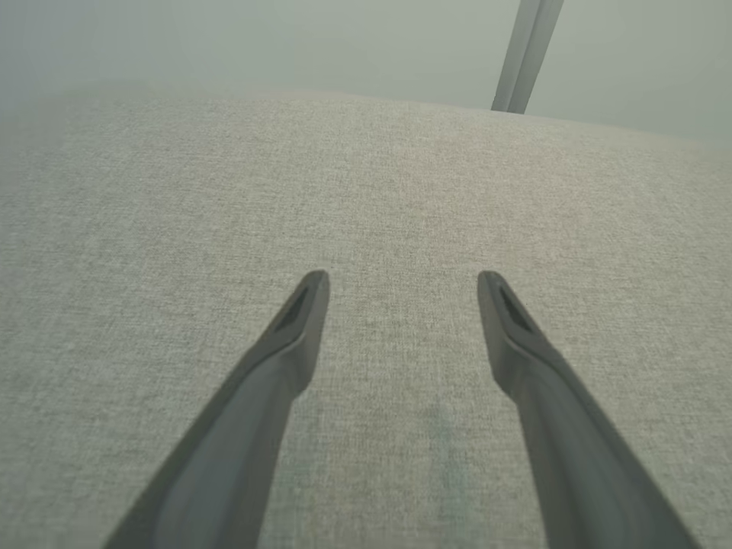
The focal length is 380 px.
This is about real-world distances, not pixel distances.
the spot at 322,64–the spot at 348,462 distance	64.5 cm.
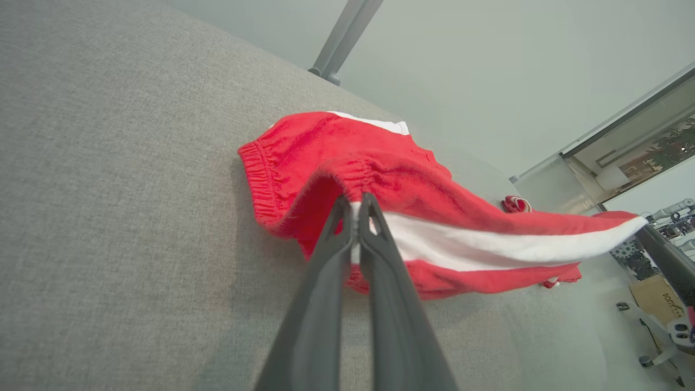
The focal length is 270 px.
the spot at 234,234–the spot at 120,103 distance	13.6 cm.
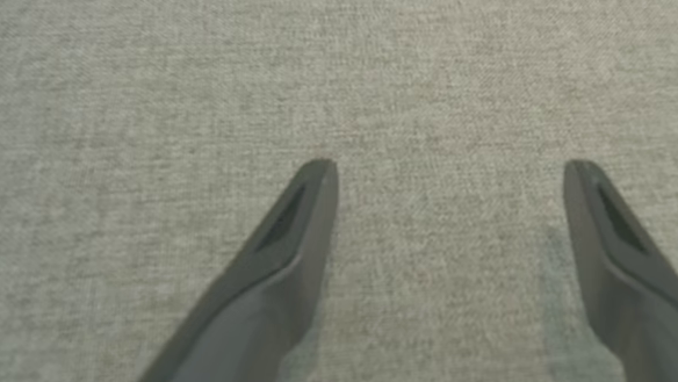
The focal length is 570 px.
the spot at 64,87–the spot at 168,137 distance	2.9 cm.
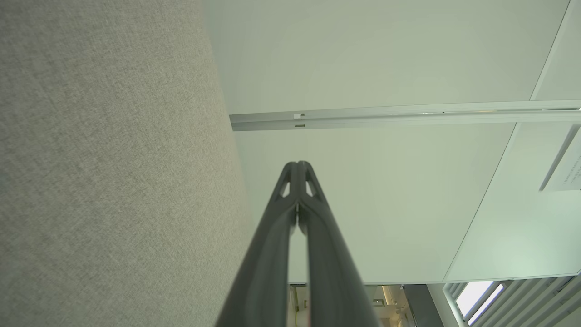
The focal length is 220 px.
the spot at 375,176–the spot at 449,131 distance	27.3 cm.
